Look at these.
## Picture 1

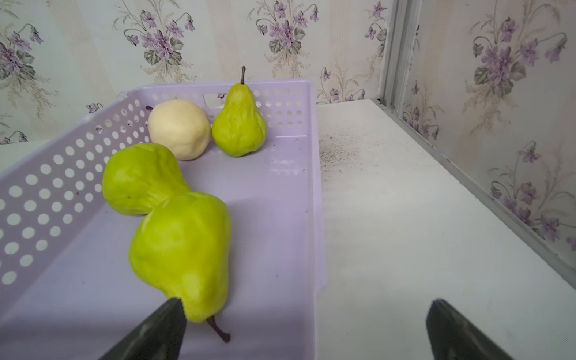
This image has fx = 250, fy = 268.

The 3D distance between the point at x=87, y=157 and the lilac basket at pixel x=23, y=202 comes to 0.073 m.
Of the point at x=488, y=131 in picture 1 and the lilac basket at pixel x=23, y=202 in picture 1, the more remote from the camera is the point at x=488, y=131 in picture 1.
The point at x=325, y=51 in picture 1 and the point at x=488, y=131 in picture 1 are 0.330 m apart.
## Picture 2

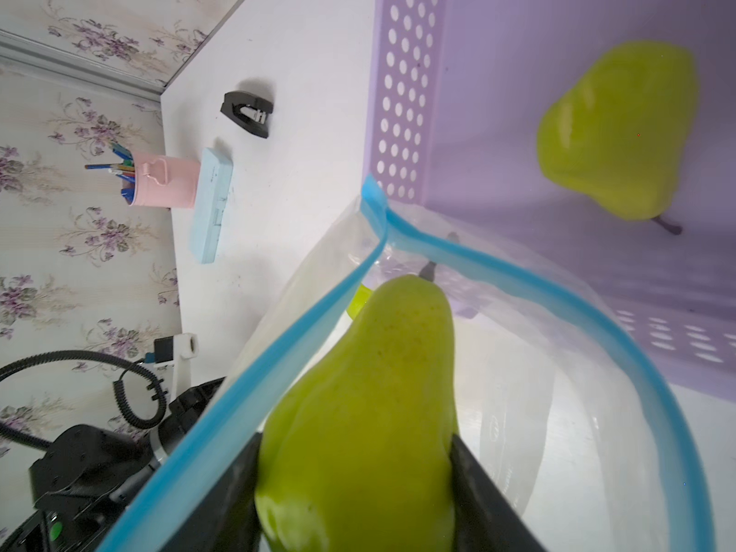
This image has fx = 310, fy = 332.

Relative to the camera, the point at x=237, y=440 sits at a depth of 0.150 m.
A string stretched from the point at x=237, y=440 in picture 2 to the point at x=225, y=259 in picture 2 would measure 0.470 m.
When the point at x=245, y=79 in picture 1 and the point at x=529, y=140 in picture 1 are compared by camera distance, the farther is the point at x=245, y=79 in picture 1.
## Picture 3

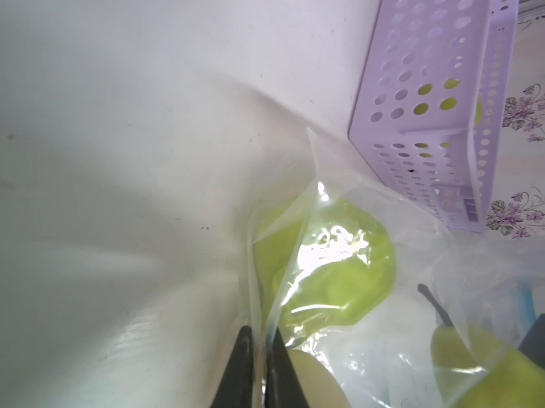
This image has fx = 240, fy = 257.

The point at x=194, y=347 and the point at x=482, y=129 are 0.451 m apart.
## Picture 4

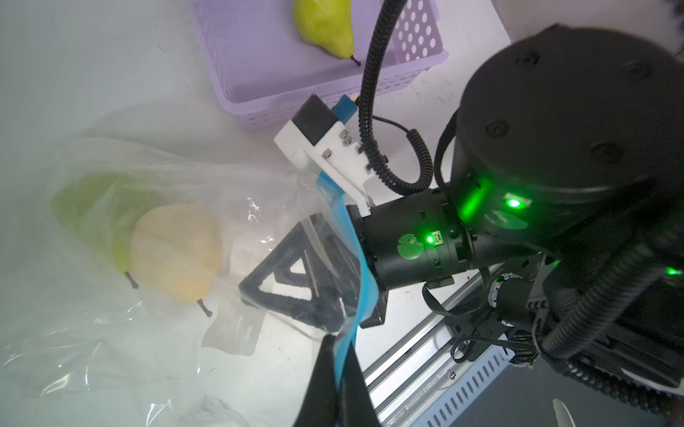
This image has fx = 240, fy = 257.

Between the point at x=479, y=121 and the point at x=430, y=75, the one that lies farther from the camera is the point at x=430, y=75.
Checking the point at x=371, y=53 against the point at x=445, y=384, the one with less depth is the point at x=371, y=53.
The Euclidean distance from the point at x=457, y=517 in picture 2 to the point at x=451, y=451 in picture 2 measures 0.014 m.
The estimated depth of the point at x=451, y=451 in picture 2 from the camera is 0.087 m.
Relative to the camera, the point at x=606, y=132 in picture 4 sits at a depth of 0.073 m.
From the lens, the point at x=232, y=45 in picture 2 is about 0.494 m away.
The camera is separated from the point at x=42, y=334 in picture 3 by 0.075 m.
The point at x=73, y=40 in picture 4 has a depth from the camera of 0.264 m.
